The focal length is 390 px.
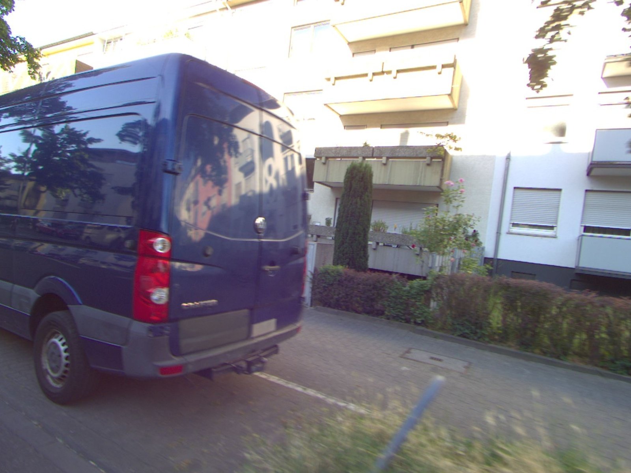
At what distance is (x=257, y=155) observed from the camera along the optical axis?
313 centimetres

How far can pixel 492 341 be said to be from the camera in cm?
617

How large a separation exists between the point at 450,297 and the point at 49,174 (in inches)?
217

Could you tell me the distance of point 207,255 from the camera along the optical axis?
265 cm

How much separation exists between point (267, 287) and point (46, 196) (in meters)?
1.94

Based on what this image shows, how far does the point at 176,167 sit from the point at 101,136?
2.65 ft

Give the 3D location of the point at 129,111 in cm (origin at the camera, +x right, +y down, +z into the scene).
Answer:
(-127, -82, 263)

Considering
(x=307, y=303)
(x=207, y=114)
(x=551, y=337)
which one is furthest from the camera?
(x=551, y=337)

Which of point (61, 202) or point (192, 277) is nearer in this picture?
point (192, 277)

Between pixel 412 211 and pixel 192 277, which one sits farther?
pixel 412 211

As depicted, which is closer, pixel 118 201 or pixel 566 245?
pixel 118 201

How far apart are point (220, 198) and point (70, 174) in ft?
4.10

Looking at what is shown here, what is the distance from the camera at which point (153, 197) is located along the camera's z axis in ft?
7.95

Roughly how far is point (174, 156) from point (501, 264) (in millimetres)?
12401

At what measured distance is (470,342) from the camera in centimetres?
596

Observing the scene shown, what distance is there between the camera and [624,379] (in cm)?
510

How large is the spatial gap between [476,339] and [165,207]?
206 inches

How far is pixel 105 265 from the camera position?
261cm

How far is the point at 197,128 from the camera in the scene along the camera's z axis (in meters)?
2.64

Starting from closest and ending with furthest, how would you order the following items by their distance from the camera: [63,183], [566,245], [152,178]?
[152,178] < [63,183] < [566,245]

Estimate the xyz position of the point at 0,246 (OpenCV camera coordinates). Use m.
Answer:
(-2.81, 0.09, 3.35)

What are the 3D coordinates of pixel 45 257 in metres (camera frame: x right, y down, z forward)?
(-2.12, 0.16, 2.96)

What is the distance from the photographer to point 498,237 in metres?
12.7
